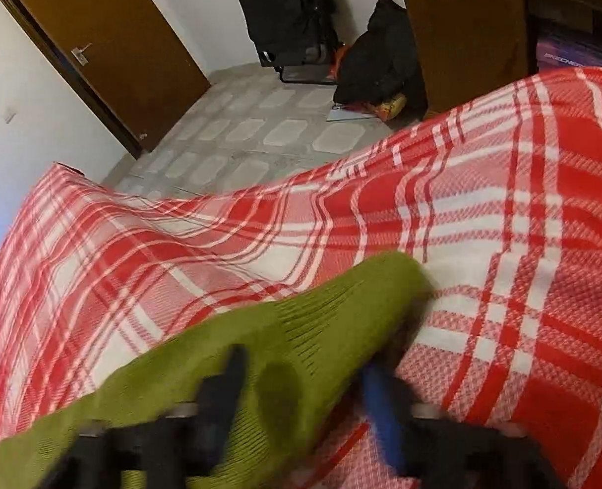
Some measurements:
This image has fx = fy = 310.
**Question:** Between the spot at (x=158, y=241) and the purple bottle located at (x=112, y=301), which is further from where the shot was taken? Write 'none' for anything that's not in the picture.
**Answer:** none

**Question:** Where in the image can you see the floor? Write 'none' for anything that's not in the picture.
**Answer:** (x=249, y=130)

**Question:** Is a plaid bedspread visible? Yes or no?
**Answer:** Yes.

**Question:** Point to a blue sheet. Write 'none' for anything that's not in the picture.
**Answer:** none

